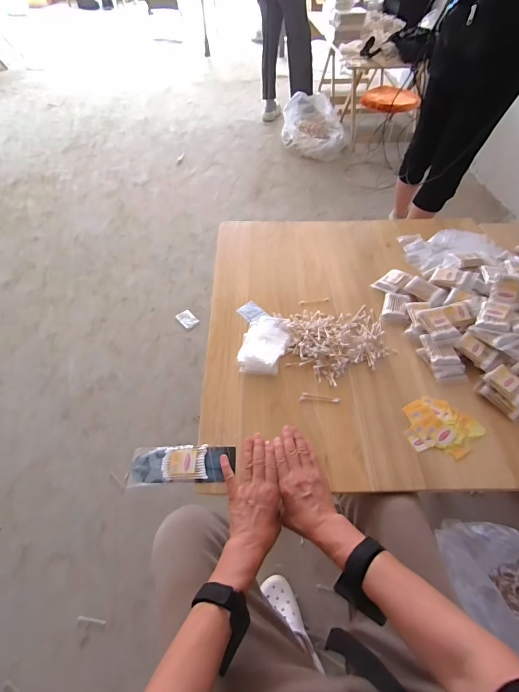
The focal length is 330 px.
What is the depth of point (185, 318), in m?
1.442
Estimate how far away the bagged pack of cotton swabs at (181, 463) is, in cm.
56.9
